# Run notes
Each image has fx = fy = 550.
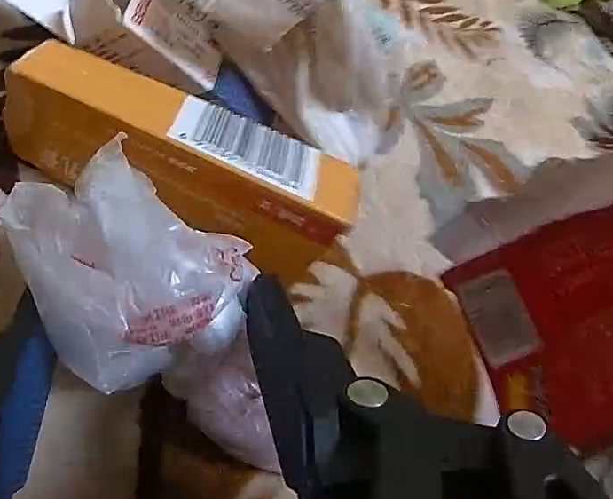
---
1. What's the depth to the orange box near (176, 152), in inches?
about 5.5 inches
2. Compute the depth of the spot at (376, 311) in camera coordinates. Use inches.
about 7.8 inches
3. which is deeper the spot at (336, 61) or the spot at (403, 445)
the spot at (336, 61)
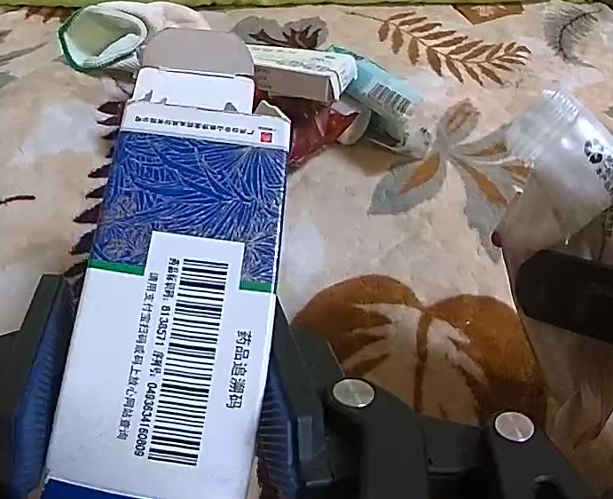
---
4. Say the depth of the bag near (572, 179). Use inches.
about 5.0 inches
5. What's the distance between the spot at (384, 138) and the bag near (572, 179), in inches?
about 7.4 inches
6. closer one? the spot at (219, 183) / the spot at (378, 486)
the spot at (378, 486)
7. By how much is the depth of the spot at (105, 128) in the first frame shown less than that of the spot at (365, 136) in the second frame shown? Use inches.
7.6 inches
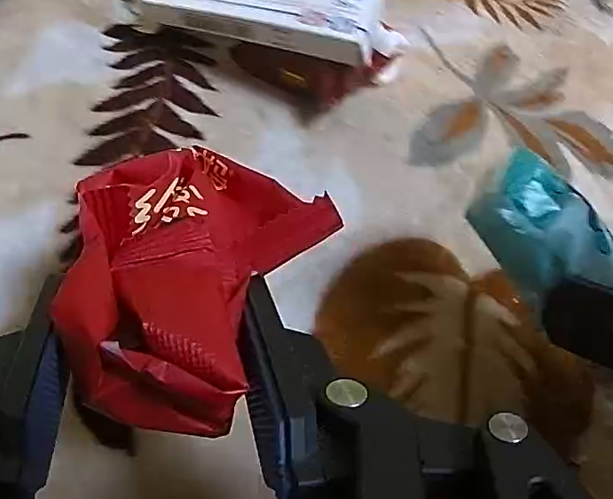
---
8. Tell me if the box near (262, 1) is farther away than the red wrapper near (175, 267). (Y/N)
Y
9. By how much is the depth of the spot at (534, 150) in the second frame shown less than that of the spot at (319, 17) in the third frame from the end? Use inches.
1.4 inches
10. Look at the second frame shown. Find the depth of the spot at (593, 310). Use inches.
about 5.1 inches
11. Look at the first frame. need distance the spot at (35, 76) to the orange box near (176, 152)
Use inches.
about 1.7 inches
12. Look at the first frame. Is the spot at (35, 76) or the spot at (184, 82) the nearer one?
the spot at (35, 76)
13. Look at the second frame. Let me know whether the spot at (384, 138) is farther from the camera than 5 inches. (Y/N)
Y
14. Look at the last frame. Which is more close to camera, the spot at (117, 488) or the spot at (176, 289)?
the spot at (176, 289)
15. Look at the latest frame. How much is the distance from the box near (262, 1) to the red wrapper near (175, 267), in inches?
about 7.0 inches
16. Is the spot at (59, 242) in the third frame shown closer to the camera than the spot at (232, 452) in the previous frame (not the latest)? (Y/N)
N
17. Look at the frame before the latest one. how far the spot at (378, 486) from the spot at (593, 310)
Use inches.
about 3.5 inches
